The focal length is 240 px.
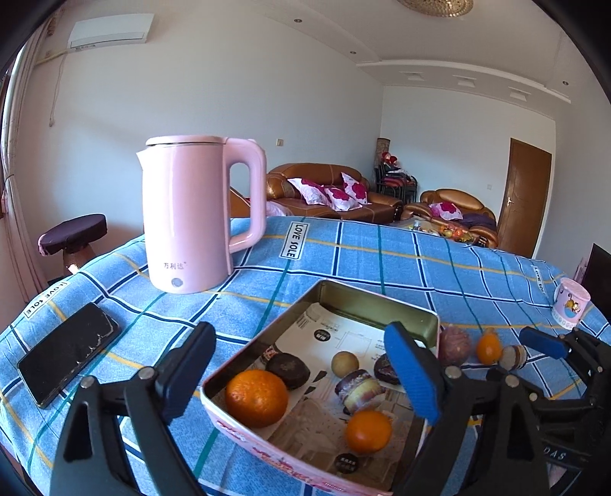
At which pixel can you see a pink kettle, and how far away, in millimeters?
(191, 214), 275 millimeters

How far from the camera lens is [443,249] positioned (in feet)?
1.34

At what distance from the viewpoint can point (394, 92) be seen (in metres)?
3.45

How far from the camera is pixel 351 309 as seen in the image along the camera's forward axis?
28.3 cm

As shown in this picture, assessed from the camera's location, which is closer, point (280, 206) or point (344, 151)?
point (280, 206)

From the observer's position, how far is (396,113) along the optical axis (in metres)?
3.60

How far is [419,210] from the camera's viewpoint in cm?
302.2

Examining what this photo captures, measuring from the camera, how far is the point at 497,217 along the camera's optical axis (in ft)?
9.43

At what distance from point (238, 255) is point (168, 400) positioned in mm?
358

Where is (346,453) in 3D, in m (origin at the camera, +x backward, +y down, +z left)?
(-0.128, 0.144, -0.035)

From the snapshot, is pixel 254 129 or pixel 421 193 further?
pixel 421 193

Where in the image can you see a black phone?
(67, 352)

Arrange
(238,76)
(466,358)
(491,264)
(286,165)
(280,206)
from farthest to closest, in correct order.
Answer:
(286,165) > (238,76) > (280,206) > (491,264) > (466,358)

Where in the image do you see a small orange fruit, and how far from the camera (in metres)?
(489,346), 0.194 metres

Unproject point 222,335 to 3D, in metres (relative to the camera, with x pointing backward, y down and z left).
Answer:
(-0.238, 0.082, 0.084)

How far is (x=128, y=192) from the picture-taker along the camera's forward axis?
1.58 metres

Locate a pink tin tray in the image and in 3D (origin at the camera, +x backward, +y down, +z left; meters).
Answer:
(375, 306), at (-0.261, 0.054, -0.090)

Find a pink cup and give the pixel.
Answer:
[571, 308]

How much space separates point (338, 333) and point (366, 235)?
236mm

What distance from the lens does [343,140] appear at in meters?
3.31

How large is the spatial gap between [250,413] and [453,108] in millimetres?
4790

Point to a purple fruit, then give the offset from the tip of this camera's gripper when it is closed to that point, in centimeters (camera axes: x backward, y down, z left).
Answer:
(453, 343), offset (-5.5, 4.8, -15.4)

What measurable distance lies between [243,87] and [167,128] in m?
0.94
